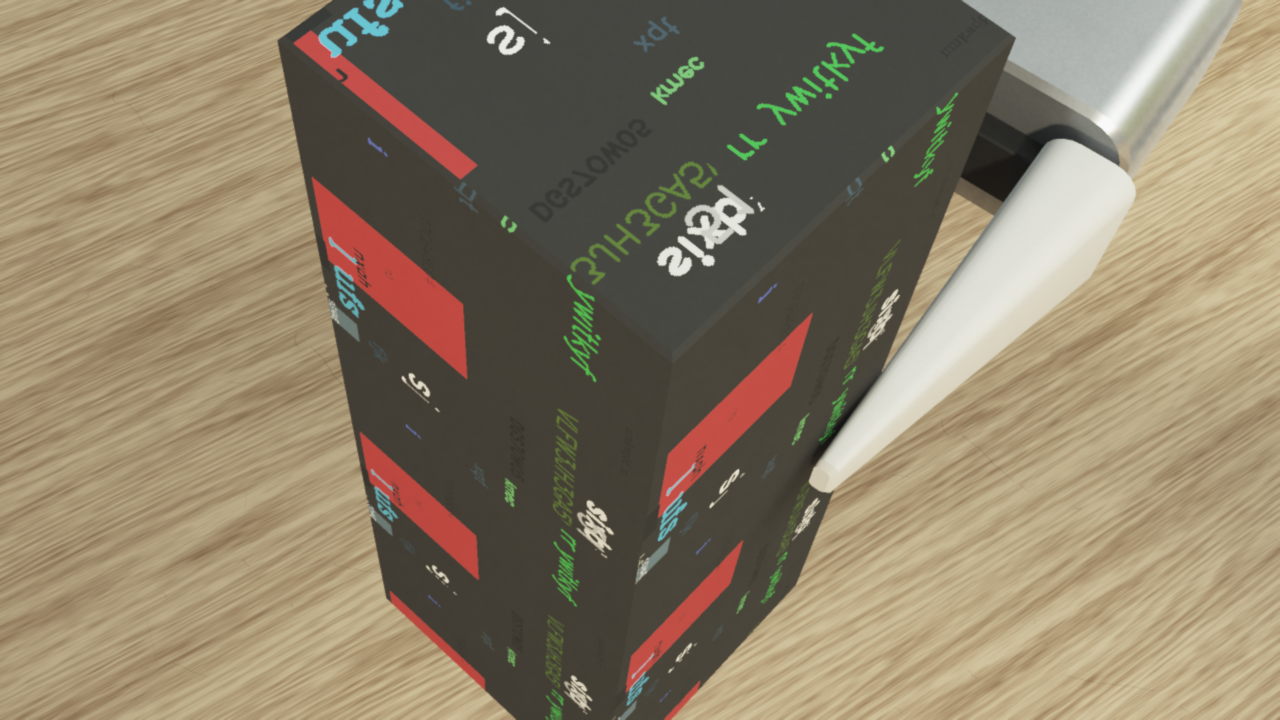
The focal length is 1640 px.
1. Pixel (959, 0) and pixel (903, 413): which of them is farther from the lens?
Pixel (903, 413).
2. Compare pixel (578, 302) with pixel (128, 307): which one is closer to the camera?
Pixel (578, 302).
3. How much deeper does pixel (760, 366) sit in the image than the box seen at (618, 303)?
3.2 centimetres.
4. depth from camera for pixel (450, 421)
26.6 centimetres.
